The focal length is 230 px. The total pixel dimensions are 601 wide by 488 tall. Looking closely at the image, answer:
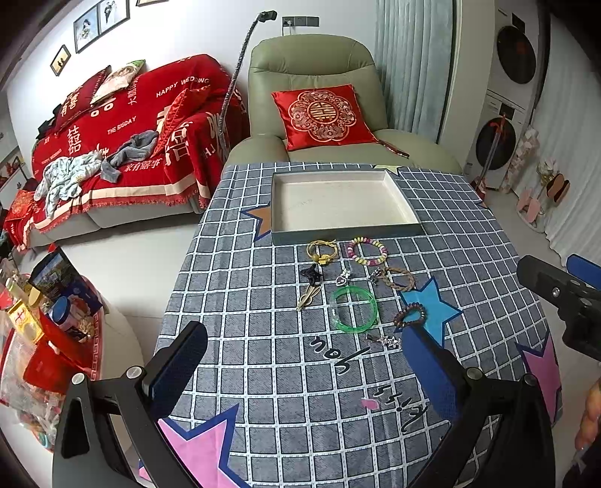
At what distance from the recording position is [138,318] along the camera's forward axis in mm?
890

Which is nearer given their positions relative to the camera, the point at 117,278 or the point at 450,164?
the point at 450,164

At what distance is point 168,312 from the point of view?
33.6 centimetres

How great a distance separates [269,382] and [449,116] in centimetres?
136.1

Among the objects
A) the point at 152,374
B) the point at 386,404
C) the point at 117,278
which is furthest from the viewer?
the point at 117,278

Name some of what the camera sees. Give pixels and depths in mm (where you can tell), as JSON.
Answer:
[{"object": "red cushion", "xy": [319, 116], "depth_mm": 908}, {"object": "dark coil bracelet", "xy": [410, 314]}, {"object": "black clip", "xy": [312, 273], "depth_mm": 376}, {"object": "braided brown bracelet", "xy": [399, 278]}, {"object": "shallow grey tray", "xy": [402, 203], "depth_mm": 480}, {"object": "gold bracelet", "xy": [321, 252]}]

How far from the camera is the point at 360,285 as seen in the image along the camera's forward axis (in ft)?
1.199

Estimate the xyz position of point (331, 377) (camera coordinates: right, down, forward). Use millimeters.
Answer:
(38, 159, 276)

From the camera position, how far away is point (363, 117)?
106.5cm

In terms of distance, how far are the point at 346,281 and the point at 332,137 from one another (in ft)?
2.584

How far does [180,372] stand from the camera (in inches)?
2.96

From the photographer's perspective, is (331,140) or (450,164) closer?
(450,164)

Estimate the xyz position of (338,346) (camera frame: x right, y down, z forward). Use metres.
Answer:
(0.049, 0.125, 0.303)

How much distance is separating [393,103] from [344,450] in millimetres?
1608

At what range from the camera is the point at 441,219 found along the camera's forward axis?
1.542ft

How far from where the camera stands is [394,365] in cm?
27.9

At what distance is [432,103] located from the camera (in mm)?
851

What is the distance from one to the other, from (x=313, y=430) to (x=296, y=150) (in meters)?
0.969
